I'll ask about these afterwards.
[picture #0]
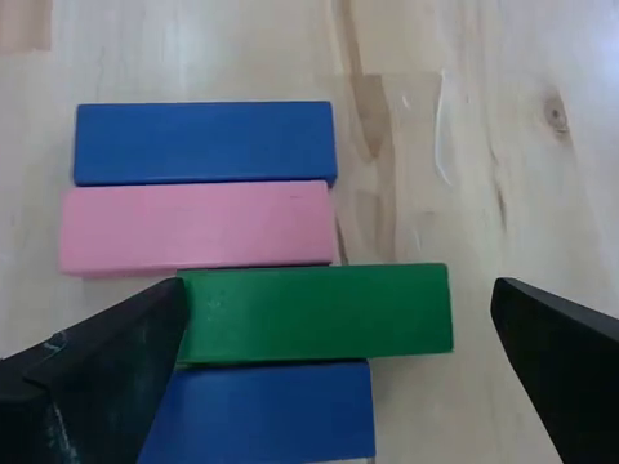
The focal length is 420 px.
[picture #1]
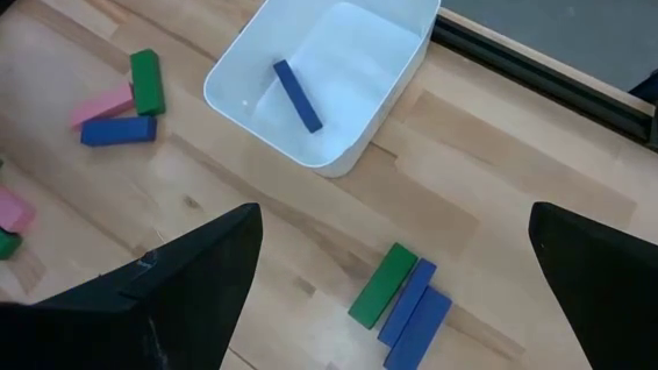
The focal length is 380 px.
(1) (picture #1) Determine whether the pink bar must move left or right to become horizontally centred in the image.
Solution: Right.
